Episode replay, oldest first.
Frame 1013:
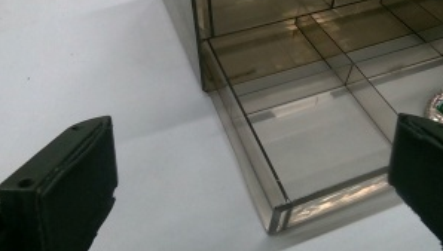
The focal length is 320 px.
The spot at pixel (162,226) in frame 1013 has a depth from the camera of 14.9 cm.
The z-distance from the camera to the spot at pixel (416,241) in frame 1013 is 14.0 cm.
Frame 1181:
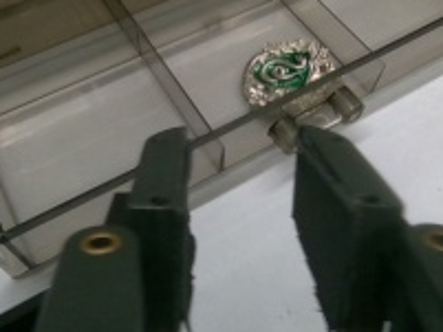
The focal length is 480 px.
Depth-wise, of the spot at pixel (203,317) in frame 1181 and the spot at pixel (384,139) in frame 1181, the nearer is the spot at pixel (203,317) in frame 1181.
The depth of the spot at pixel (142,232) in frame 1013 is 14.7 cm.
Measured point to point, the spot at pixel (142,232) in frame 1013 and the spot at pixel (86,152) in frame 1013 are 8.6 cm apart.
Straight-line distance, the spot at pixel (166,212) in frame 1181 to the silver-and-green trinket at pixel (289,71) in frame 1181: 13.4 cm.
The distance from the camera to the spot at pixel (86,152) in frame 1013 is 7.2 cm.
